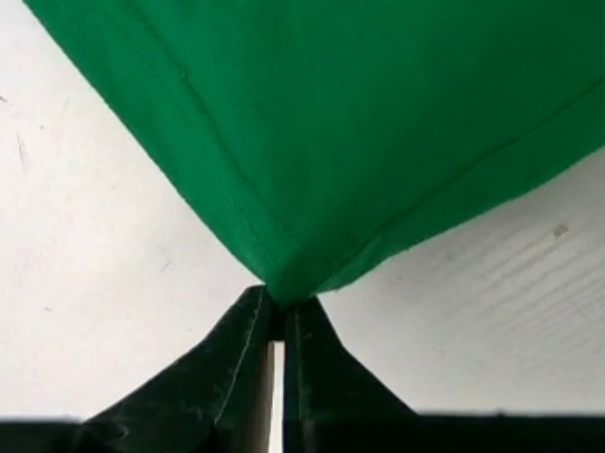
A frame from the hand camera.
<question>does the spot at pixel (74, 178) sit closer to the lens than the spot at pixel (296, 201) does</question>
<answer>No.</answer>
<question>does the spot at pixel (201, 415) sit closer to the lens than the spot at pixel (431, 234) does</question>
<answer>Yes.</answer>
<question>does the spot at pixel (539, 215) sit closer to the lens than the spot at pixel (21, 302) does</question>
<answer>Yes.</answer>
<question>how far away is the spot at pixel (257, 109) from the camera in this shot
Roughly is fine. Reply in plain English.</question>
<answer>It's 158 mm away.</answer>
